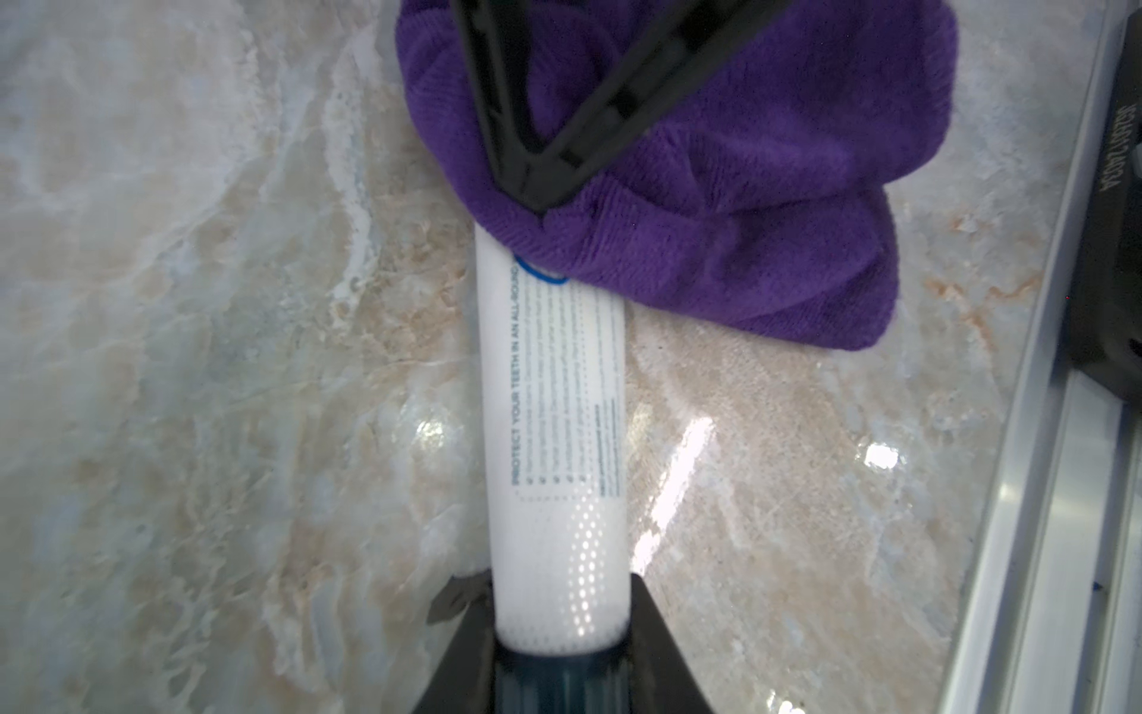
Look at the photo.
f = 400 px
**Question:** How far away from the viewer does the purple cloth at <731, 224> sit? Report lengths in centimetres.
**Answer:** 11.4 cm

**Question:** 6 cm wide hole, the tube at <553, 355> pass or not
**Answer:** Yes

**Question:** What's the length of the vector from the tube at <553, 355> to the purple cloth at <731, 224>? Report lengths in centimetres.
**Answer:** 6.6 cm

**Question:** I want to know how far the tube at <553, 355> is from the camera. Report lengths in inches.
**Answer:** 3.5 in

